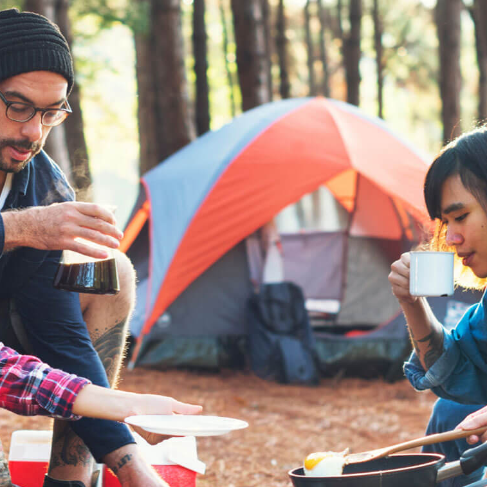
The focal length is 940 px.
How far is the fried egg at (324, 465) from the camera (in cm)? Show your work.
Edge pixels: (303, 463), (345, 463)
Actual size ≈ 8.9 cm
Size in pixels = 345 − 303 = 42 px
Distance from the camera = focal length × actual size / size in pixels = 940 × 8.9 / 42 = 199.2 cm
